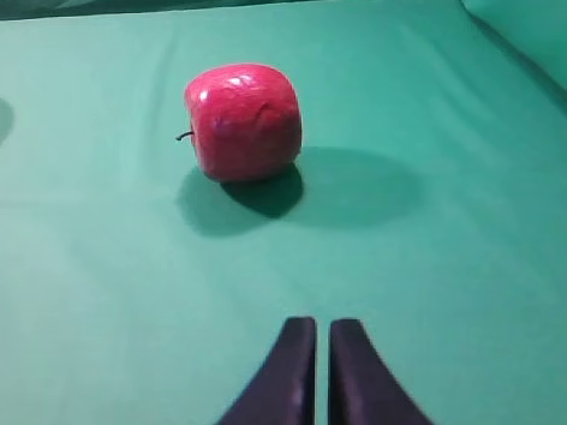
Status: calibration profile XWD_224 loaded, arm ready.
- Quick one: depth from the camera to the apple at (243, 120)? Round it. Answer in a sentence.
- Measured from the camera, the apple at (243, 120) is 35 cm away.
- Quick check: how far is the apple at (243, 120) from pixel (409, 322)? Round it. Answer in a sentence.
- From the apple at (243, 120) to pixel (409, 322) it is 15 cm.
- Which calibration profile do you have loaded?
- The loaded calibration profile is XWD_224.
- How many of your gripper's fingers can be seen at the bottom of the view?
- Two fingers
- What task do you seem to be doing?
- Reaching to pick up fruit
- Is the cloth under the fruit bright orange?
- No, the surface under the fruit is green.
